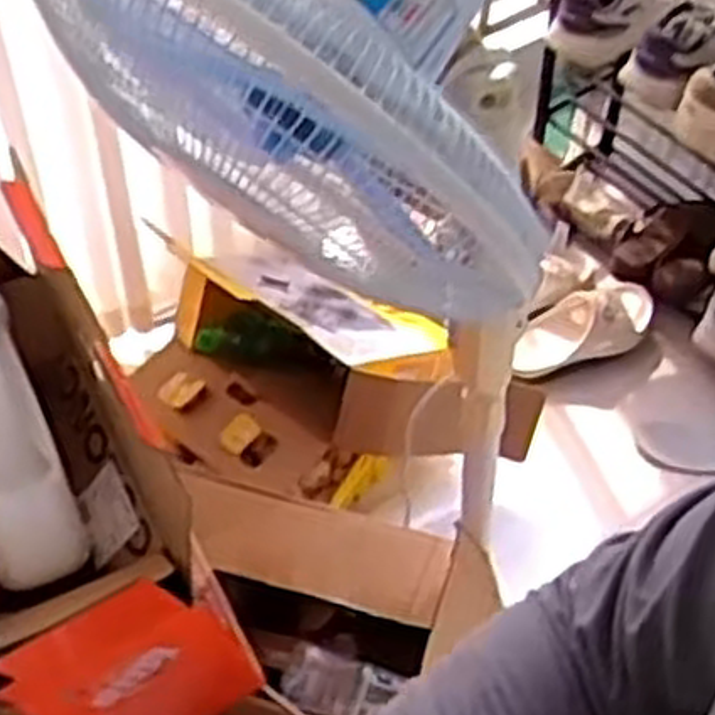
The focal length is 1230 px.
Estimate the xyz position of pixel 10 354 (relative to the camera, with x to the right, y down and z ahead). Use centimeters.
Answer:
(-29.2, -0.2, 105.9)

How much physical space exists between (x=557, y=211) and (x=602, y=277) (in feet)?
0.551

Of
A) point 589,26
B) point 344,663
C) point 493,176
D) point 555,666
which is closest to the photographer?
point 555,666

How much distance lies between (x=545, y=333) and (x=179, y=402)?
53.1 cm

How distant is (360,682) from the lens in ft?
4.103

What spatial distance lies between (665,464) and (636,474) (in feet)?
0.149

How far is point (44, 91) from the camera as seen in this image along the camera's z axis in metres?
1.494

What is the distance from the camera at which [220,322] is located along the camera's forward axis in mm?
1630

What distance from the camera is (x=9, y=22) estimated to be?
4.579ft

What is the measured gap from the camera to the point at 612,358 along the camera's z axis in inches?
69.89

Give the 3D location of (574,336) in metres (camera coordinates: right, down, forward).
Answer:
(0.320, -0.031, 1.794)

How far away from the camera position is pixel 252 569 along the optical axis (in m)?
1.312

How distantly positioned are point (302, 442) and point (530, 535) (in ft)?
1.078

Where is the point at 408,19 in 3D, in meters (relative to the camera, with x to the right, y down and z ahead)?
(0.035, -0.227, 0.832)

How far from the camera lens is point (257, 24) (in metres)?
0.680

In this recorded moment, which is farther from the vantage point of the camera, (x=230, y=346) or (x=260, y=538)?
(x=230, y=346)

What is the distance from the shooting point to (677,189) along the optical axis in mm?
2072

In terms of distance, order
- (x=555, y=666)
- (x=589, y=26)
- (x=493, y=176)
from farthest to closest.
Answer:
(x=589, y=26) > (x=493, y=176) > (x=555, y=666)

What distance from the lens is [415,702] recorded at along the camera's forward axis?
40.8 cm

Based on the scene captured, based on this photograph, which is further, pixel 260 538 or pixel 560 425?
pixel 560 425

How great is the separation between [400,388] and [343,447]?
0.120 meters

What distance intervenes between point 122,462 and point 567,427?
844 millimetres

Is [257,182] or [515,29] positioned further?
[515,29]
